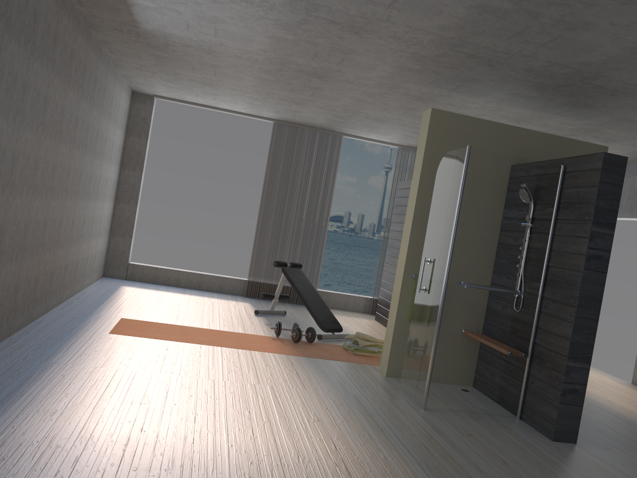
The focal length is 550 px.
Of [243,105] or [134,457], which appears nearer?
[134,457]

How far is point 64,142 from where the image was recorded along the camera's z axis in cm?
503

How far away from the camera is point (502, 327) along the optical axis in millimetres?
4374

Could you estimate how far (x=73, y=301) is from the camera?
6.11m

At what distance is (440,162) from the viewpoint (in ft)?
15.5

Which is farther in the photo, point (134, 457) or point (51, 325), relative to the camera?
point (51, 325)

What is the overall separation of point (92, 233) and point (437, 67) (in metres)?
4.66

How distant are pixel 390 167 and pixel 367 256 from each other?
6.41 metres

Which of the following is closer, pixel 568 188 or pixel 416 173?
pixel 568 188

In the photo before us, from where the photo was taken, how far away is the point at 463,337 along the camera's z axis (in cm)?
432

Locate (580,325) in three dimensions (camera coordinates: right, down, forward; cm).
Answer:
(192, 63, 404)

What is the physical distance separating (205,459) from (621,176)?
3.43 meters

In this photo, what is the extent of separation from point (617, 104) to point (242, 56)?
345 cm

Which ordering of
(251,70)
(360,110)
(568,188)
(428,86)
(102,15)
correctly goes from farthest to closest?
1. (360,110)
2. (251,70)
3. (428,86)
4. (102,15)
5. (568,188)

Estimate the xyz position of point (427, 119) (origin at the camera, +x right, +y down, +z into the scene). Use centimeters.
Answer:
(101, -111, 511)

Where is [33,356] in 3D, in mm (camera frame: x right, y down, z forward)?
(-2057, 852, 3987)

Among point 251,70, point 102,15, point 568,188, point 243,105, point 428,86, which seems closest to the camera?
point 568,188

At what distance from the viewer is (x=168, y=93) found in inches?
305

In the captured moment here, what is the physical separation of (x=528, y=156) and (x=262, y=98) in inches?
135

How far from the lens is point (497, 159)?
429 cm

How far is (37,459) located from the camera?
2.54m

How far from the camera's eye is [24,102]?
388 cm

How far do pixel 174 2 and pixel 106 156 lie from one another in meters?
3.32
